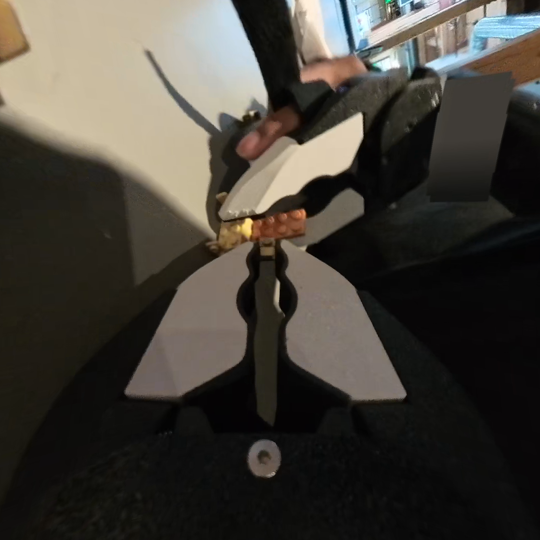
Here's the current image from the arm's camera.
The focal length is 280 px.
**which is deeper the spot at pixel x=427, y=72 or the spot at pixel x=232, y=31**
the spot at pixel x=232, y=31

**I'm trying to tell which is farther from the camera, the spot at pixel x=138, y=410 or the spot at pixel x=271, y=388.**
the spot at pixel x=271, y=388

**Which one is less deep in the scene, the spot at pixel x=287, y=189 or the spot at pixel x=356, y=320?**
the spot at pixel x=356, y=320

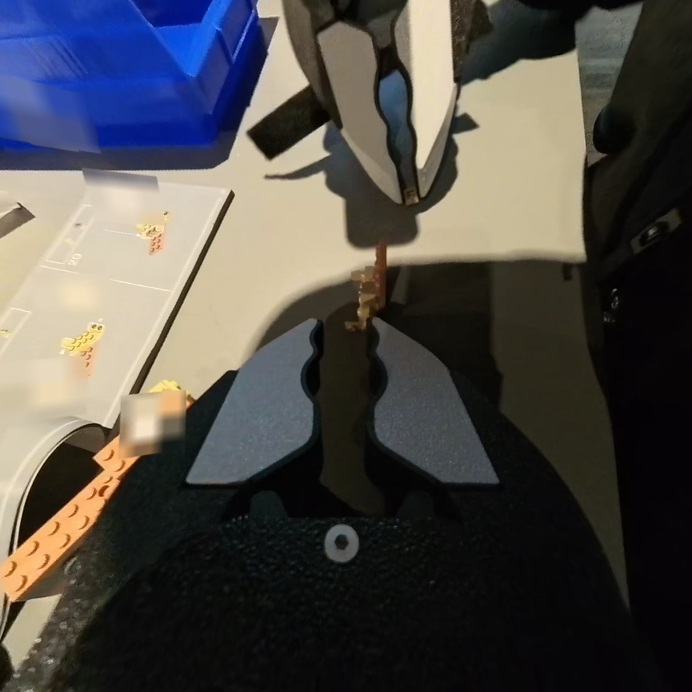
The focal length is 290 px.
**which is deeper the spot at pixel x=666, y=453 or the spot at pixel x=427, y=250**
the spot at pixel x=427, y=250

**I'm trying to tell which is farther from the camera, the spot at pixel x=363, y=303 or the spot at pixel x=273, y=64.**
the spot at pixel x=273, y=64

**Which one is less deep in the scene, the spot at pixel x=421, y=147 or the spot at pixel x=10, y=571?**
the spot at pixel x=10, y=571

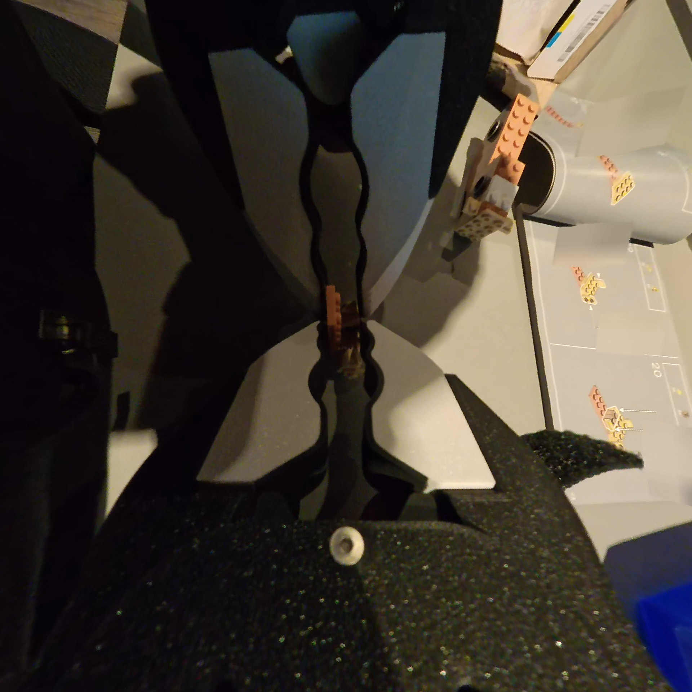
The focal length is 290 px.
**which is deeper the spot at pixel x=157, y=294 or the spot at pixel x=522, y=452**
the spot at pixel x=157, y=294

**I'm trying to tell which is farther from the camera, the spot at pixel x=317, y=475 or the spot at pixel x=88, y=116.**
the spot at pixel x=88, y=116

**Which one is less deep in the scene, the spot at pixel x=384, y=245 or the spot at pixel x=466, y=338?**
the spot at pixel x=384, y=245

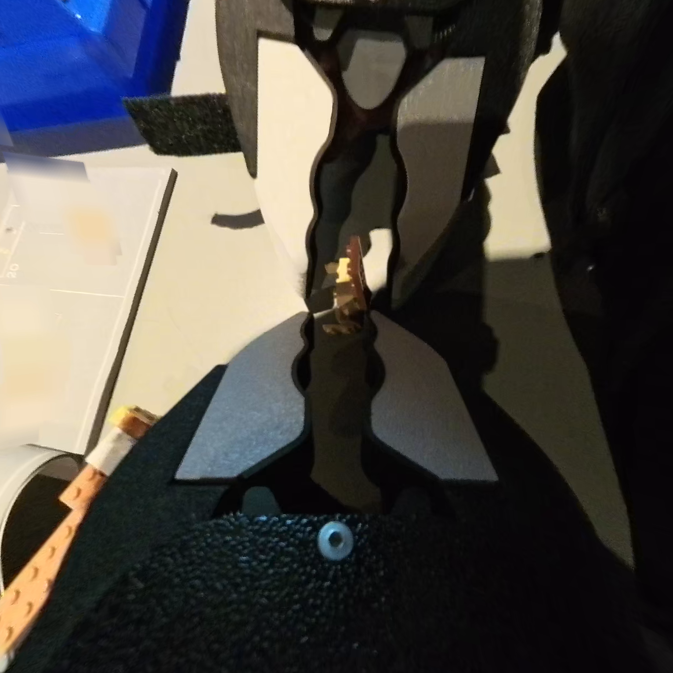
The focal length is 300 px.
**which is deeper the spot at pixel x=89, y=493 or the spot at pixel x=247, y=85**
the spot at pixel x=89, y=493

**I'm trying to tell which is farther from the camera, the spot at pixel x=372, y=447 or the spot at pixel x=646, y=140.**
the spot at pixel x=646, y=140

**Which one is less deep in the scene, the spot at pixel x=176, y=37 or the spot at pixel x=435, y=480?**
the spot at pixel x=435, y=480

